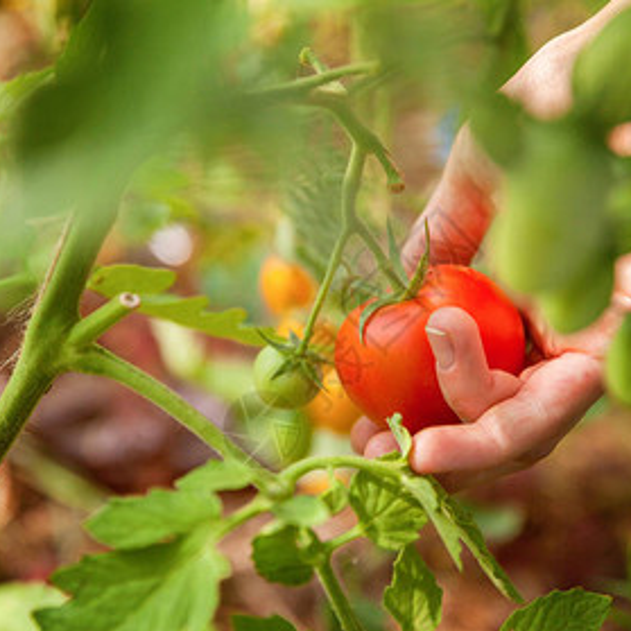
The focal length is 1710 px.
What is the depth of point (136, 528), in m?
0.482
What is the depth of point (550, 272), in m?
0.349
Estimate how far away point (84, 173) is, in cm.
29.3
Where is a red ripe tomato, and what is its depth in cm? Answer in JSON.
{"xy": [410, 353], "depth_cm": 55.9}
